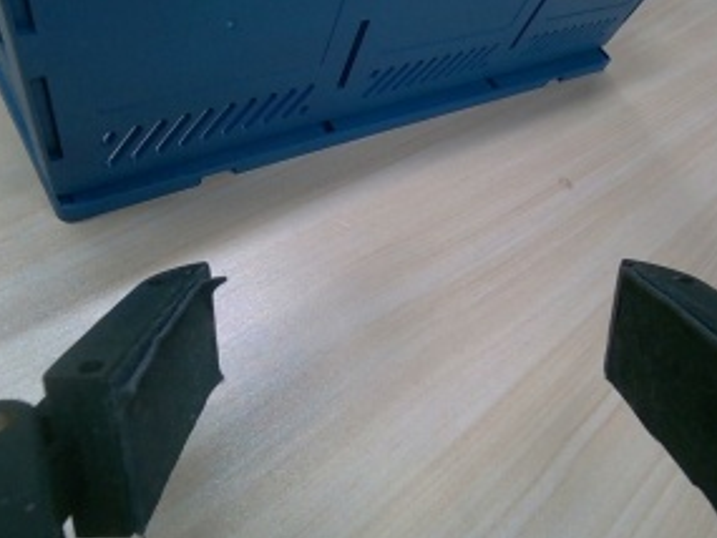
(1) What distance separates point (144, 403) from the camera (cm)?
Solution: From the lens, point (144, 403) is about 6.9 cm away.
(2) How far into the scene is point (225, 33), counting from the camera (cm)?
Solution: In camera coordinates, point (225, 33) has a depth of 12.3 cm.
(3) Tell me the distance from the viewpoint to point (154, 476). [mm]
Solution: Seen from the camera, point (154, 476) lies at a depth of 73 mm.
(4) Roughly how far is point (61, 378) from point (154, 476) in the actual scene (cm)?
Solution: Point (154, 476) lies at a distance from point (61, 378) of about 2.0 cm.
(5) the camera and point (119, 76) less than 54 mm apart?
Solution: No
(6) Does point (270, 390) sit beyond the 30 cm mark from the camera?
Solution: No
